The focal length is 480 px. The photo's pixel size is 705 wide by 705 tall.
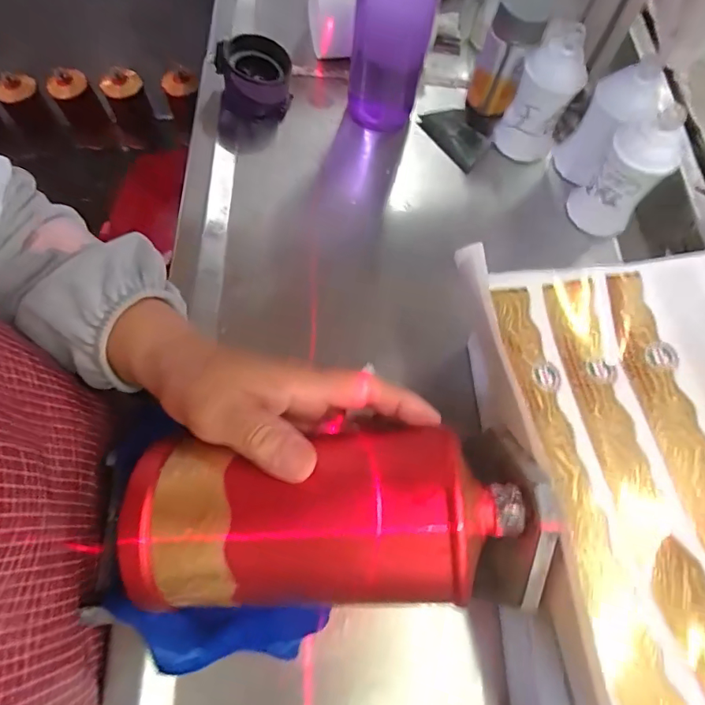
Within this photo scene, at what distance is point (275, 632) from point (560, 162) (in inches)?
19.73

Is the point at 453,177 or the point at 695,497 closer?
the point at 695,497

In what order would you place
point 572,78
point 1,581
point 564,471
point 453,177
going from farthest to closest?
point 453,177 → point 572,78 → point 564,471 → point 1,581

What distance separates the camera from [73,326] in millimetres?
277

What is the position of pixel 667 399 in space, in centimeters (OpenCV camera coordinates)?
(23.0, 3.4, 34.8)

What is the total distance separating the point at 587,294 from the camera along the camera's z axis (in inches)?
14.30

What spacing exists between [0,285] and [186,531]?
203 mm

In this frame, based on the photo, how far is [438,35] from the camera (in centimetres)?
56.5

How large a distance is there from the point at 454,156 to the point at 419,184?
4.5 centimetres

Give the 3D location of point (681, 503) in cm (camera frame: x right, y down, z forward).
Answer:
(21.9, 10.1, 31.8)

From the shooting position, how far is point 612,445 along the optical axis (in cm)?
33.2

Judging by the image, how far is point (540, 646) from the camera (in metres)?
0.289

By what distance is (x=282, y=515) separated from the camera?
22.1 cm

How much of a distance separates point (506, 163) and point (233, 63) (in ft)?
0.960

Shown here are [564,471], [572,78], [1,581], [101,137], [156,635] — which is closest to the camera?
[1,581]

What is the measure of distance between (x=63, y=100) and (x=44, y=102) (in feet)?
0.149

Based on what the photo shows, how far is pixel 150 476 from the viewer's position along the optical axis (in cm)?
24.8

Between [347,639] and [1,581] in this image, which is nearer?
[1,581]

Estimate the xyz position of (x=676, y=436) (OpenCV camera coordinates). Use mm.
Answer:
(229, 59, 338)

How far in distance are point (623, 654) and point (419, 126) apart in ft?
1.598

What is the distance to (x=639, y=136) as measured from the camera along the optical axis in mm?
393

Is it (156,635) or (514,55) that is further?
(514,55)

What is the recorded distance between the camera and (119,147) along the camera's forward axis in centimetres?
121.9
